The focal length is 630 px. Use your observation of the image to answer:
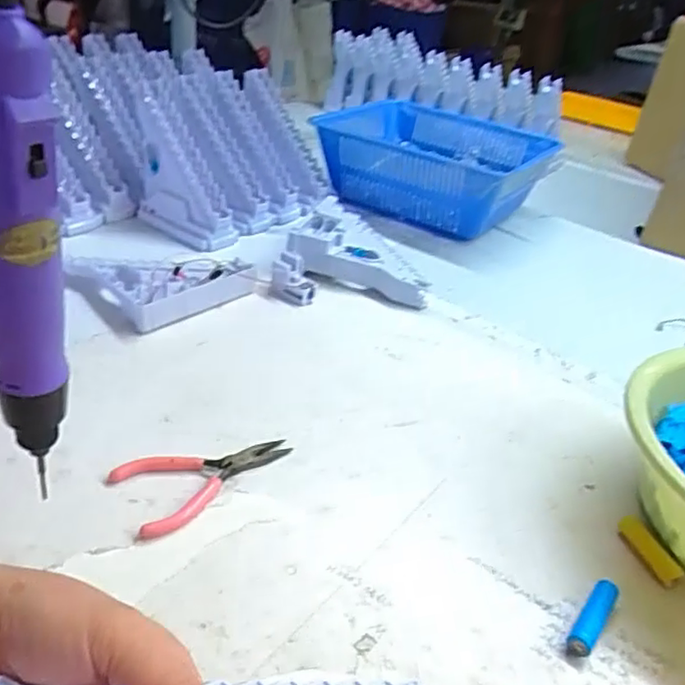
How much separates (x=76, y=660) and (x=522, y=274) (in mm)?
683

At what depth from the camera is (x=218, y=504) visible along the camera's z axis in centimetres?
41.1

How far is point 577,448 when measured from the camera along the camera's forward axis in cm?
49.5

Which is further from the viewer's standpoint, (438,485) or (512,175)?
(512,175)

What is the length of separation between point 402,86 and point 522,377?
2.634 feet

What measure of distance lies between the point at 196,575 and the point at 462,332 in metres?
0.361

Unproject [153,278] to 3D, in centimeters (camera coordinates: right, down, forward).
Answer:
(-18.3, -6.1, 60.8)

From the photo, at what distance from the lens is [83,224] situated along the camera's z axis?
724 mm

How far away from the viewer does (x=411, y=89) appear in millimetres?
1165

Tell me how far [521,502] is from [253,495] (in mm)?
186

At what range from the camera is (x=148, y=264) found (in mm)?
648

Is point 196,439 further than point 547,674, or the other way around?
point 196,439

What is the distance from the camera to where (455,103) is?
110.6cm

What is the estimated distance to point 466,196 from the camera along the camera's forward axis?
30.88 inches

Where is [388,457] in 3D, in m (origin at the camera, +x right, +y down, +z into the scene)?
(0.034, 0.085, 0.466)

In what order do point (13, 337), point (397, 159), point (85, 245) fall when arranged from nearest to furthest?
point (13, 337) → point (85, 245) → point (397, 159)

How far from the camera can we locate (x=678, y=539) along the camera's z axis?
15.50 inches

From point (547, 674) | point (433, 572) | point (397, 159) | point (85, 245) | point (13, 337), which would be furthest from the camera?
point (397, 159)

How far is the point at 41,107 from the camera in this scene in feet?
0.739

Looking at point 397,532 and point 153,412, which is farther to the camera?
point 153,412

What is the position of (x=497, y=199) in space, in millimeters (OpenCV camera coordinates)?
(190, -175, 775)

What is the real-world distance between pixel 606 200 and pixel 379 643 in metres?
0.992

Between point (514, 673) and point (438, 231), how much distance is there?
59.9 cm
